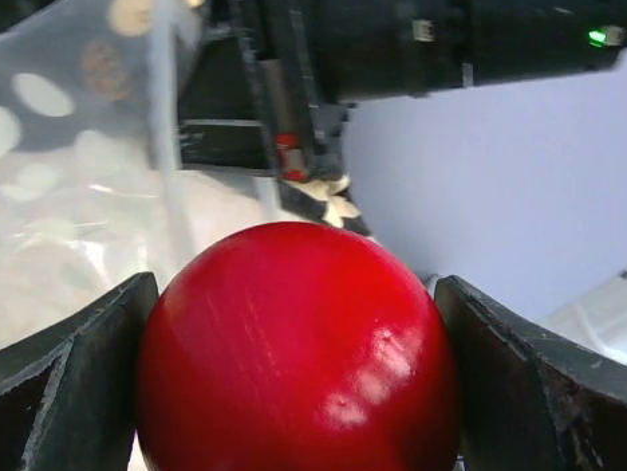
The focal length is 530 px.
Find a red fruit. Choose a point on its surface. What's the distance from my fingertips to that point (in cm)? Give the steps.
Where the fingertips would meet: at (298, 288), depth ≈ 14.9 cm
Red fruit: at (298, 397), depth ≈ 9.4 cm
Forward = object depth − fingertip depth = 9.4 − 14.9 = -5.5 cm
Right of the fingertips ≈ 0.0 cm
Down from the fingertips ≈ 1.3 cm
Straight-line distance = √(forward² + right² + down²) = √((-5.5)² + 0.0² + 1.3²) = 5.7 cm
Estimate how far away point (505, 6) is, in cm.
17.0
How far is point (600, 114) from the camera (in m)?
0.652
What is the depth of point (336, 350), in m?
0.099
